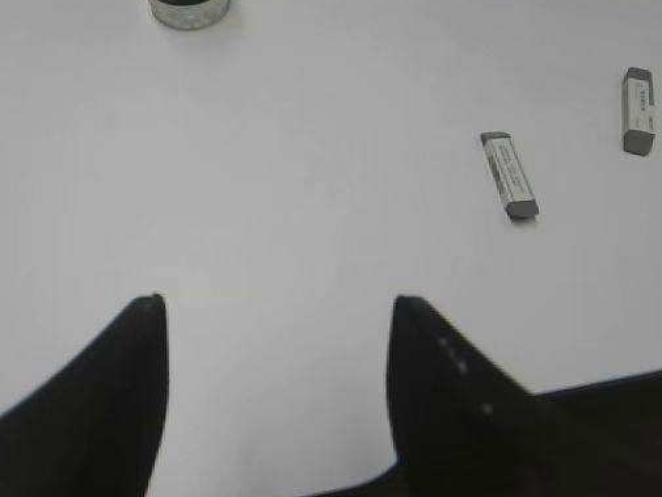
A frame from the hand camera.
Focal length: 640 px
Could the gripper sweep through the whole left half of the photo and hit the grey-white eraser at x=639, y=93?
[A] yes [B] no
[B] no
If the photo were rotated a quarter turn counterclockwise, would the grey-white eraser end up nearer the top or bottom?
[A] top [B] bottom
[A] top
